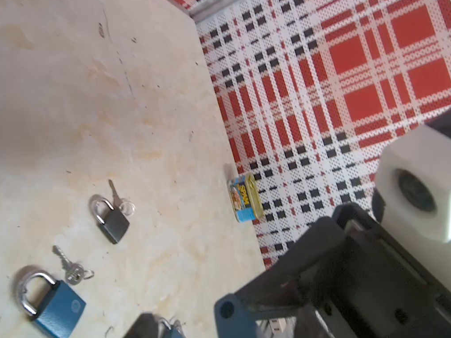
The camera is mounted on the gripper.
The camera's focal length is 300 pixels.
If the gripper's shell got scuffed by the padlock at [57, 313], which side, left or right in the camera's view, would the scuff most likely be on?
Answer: Left.
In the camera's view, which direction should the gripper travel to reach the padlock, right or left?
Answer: Left.
